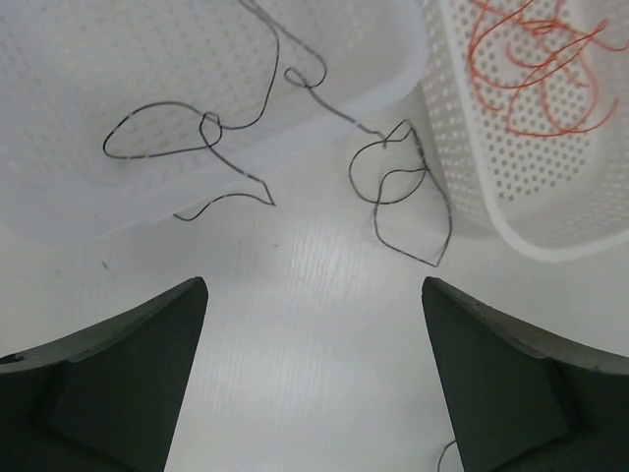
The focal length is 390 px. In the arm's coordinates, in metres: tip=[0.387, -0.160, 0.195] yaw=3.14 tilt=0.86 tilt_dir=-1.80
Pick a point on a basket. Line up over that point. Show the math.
Basket: at (553, 194)
Where the gripper would land: (262, 250)
Gap right in the image: about 0.301 m
Gap up in the image: about 0.051 m
Image right, in the arm's axes = (cos(yaw), sin(yaw)) = (cos(3.14), sin(3.14)) = (-1.000, 0.002)
Image up, in the arm's axes = (-sin(yaw), cos(yaw)) = (-0.002, -1.000)
Move = gap right * image right + gap up * image up = 0.301 * (-1.000, 0.002) + 0.051 * (-0.002, -1.000) = (-0.301, -0.050) m
Goal = tip + move = (0.387, -0.160) + (-0.301, -0.050) = (0.086, -0.210) m
Length of the move = sqrt((-0.301)^2 + (-0.050)^2) = 0.305 m
Lined up before moving (within 0.02 m)? 0.305 >= 0.02, so no
